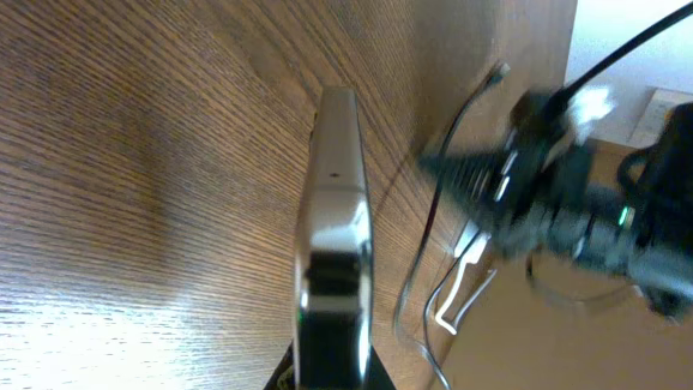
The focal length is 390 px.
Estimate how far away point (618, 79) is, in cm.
68.1
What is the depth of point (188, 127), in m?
0.14
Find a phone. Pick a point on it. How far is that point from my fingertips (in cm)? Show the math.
Where the fingertips would meet: at (335, 354), depth ≈ 9.5 cm
Phone: at (336, 228), depth ≈ 6.0 cm
Forward = object depth - fingertip depth = 6.0 - 9.5 = -3.5 cm
Right of the fingertips ≈ 0.1 cm
Down from the fingertips ≈ -3.2 cm
Distance = √(forward² + right² + down²) = √((-3.5)² + 0.1² + (-3.2)²) = 4.7 cm
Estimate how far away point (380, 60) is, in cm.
21.8
